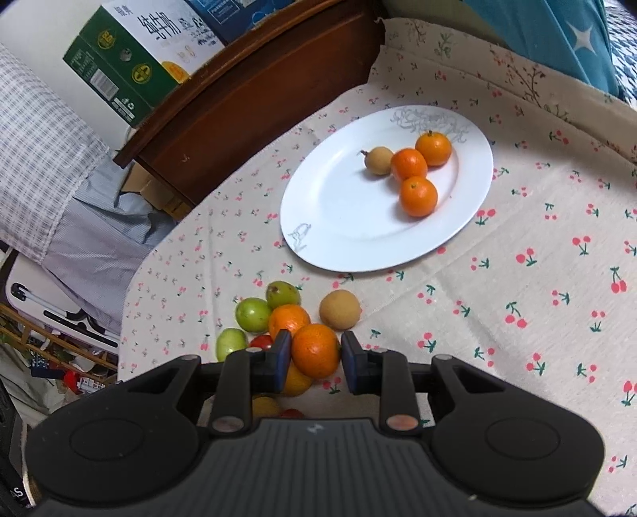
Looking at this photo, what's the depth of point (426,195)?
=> 19.5 cm
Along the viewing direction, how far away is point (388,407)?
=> 6.4 cm
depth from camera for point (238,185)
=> 40.3 cm
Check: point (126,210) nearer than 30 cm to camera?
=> no
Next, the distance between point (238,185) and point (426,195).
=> 28.8 cm
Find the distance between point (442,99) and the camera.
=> 26.9 cm
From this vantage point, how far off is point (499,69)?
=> 17.3 cm
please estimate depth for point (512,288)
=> 15.0 cm
